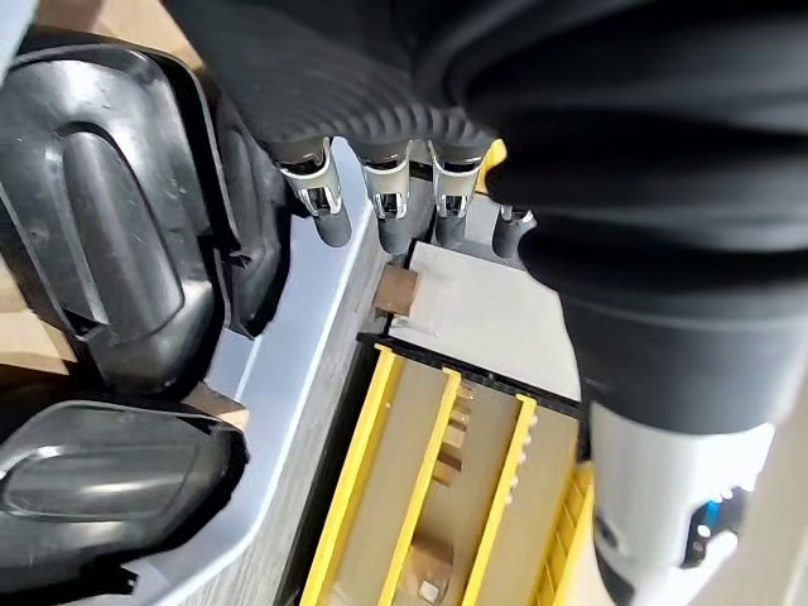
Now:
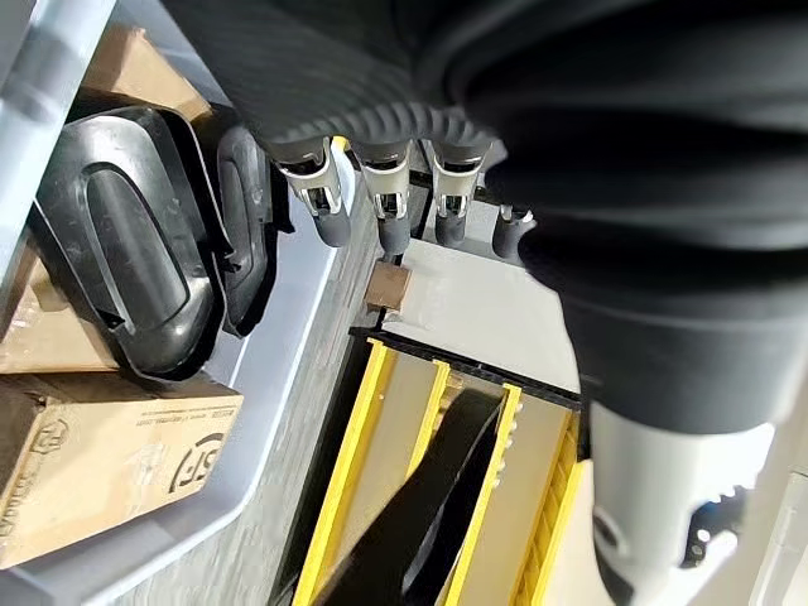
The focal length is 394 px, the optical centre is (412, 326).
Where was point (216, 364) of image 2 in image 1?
[220, 373]
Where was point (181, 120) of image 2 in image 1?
[181, 69]
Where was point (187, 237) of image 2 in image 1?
[186, 230]
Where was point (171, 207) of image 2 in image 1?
[168, 190]
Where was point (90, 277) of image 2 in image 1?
[59, 268]
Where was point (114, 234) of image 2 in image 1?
[94, 216]
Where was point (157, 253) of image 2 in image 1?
[148, 245]
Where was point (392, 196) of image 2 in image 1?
on the gripper
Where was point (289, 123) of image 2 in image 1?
on the gripper
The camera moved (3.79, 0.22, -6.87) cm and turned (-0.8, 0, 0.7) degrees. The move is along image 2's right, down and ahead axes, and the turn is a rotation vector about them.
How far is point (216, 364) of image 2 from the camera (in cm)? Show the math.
In image 1: (220, 373)
Lens distortion: small
Without the rotation = (220, 373) rotated by (0.8, 0, -0.7) degrees = (221, 370)
Disparity in y = 370 - 364 = 6 px, too small to triangulate
Depth by eye ≈ 51.8 cm
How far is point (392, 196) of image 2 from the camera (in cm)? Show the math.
In image 1: it moves with the camera, so can't triangulate
Depth by eye ≈ 16.5 cm
